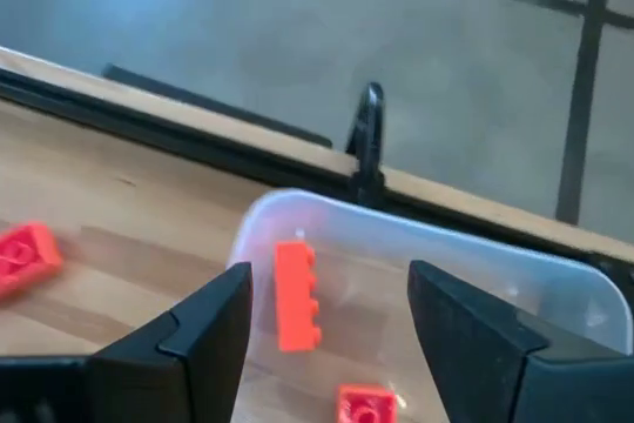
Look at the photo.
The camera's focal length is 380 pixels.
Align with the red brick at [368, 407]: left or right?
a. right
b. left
a
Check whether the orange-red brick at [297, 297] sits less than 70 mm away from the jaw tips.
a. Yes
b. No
b
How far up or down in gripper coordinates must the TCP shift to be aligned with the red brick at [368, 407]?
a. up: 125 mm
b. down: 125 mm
b
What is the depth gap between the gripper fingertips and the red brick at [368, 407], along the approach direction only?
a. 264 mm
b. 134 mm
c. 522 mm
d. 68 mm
d
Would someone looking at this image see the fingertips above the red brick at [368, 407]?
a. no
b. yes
b
